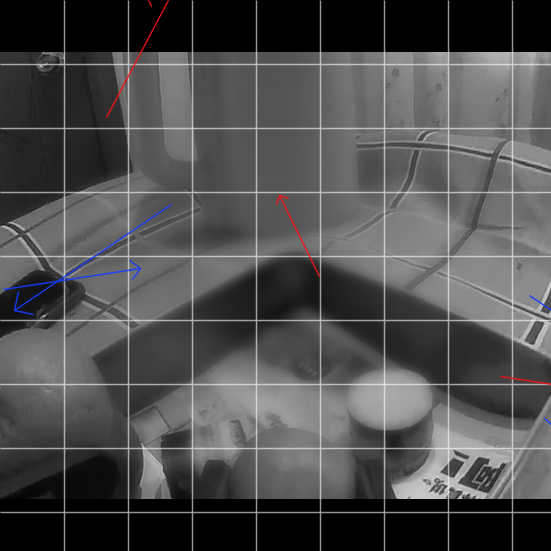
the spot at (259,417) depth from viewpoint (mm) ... 195
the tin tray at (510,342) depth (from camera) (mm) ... 156
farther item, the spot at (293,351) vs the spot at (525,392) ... spot at (293,351)
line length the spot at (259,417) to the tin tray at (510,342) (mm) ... 111
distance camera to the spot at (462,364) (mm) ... 179
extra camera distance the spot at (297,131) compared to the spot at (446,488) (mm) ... 184
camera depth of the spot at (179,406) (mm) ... 205
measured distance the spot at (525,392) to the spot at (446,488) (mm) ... 49
